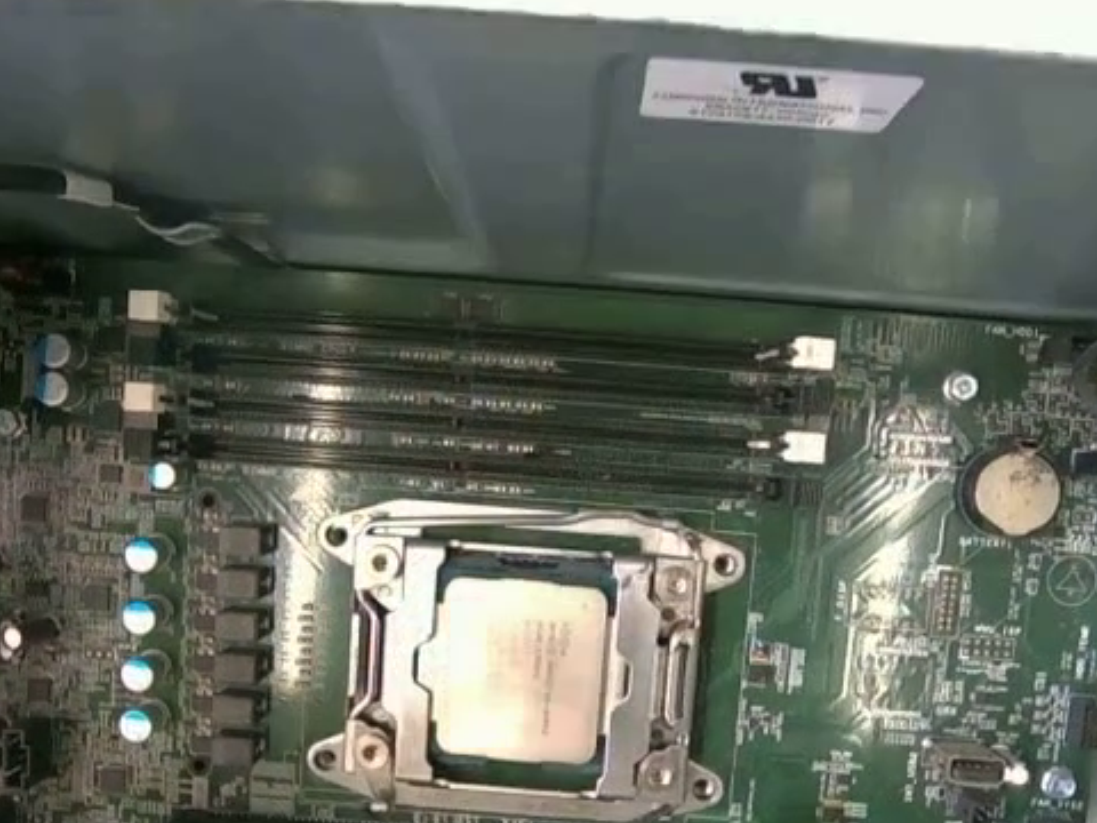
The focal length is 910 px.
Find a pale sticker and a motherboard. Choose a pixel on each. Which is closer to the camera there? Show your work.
Pale sticker: pixel (826, 99), depth ≈ 10.3 cm
Motherboard: pixel (385, 586), depth ≈ 22.1 cm
Compare the depths: 10.3 < 22.1
Closer: pale sticker
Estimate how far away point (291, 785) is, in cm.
22.8
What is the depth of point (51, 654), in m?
0.225
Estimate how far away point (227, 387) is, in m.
0.217
